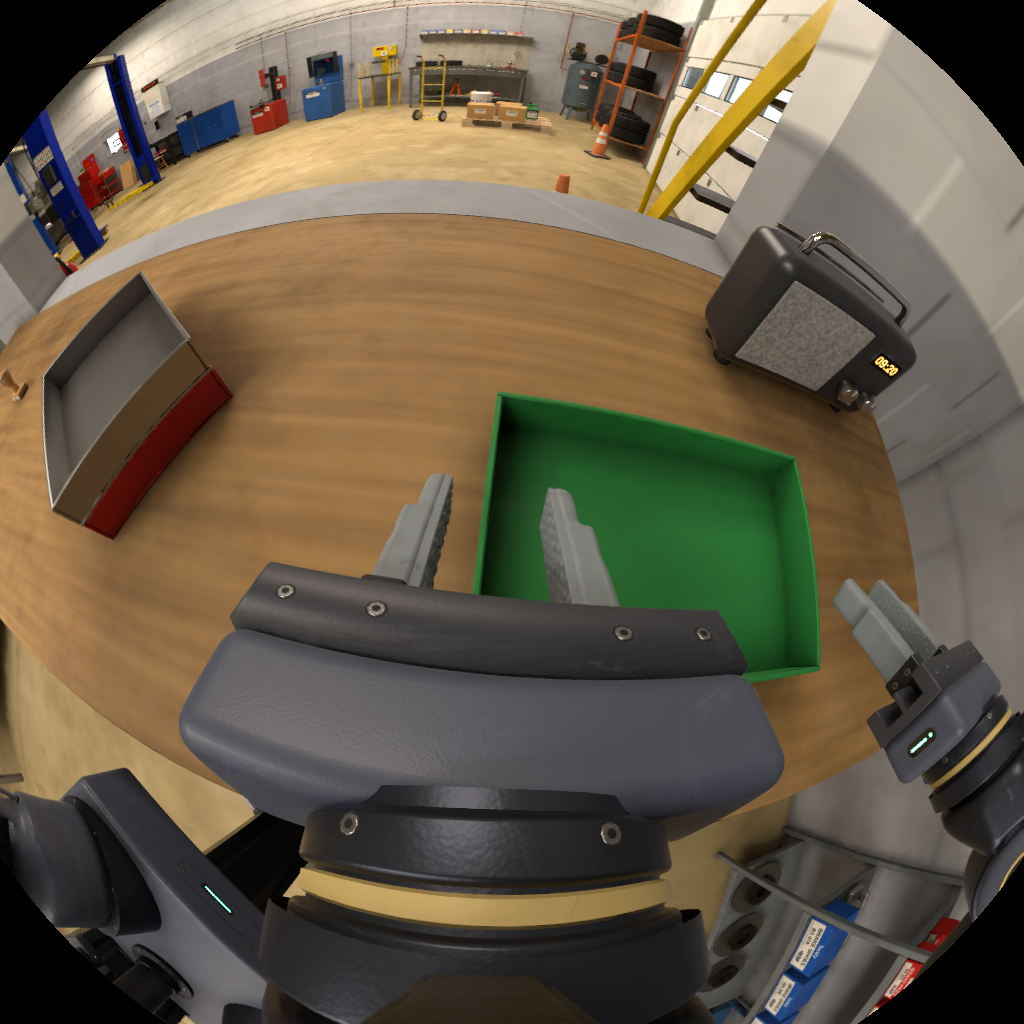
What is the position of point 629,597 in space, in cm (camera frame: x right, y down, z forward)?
(7.8, 5.7, 23.5)

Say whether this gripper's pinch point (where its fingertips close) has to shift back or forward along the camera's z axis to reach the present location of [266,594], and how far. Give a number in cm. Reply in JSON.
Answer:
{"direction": "back", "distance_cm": 9.9}

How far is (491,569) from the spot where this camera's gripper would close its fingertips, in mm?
79

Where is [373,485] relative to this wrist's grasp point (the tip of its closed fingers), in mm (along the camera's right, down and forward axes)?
(-89, -13, 81)

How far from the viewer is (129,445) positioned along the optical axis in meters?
0.177

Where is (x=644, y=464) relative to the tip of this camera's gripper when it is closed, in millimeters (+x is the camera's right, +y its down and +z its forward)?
(108, -32, 108)

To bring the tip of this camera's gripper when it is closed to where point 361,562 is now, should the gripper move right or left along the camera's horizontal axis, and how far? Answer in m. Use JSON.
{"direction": "left", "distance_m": 0.091}

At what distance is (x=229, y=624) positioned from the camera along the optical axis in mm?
197

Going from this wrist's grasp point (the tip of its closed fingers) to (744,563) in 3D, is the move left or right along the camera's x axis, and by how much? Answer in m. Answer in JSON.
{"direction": "right", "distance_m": 0.191}

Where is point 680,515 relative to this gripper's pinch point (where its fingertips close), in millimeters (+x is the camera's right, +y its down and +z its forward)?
(133, 7, 98)

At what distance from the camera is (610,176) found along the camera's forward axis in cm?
261.2

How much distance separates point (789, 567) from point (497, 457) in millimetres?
257

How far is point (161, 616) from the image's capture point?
7.34 inches

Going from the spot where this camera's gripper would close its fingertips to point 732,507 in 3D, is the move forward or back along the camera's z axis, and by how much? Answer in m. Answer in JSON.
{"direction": "forward", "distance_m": 0.107}

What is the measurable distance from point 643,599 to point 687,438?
0.406 ft

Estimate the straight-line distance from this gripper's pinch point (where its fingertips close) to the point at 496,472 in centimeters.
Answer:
9.3

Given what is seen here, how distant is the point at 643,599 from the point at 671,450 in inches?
4.73

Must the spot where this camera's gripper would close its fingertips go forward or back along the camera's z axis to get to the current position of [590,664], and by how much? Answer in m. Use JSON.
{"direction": "back", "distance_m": 0.099}

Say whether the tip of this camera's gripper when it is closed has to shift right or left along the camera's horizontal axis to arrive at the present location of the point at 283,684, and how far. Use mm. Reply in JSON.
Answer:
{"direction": "left", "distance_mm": 31}

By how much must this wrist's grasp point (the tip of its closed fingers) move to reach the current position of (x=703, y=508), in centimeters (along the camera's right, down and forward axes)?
(15.7, 0.2, 10.3)
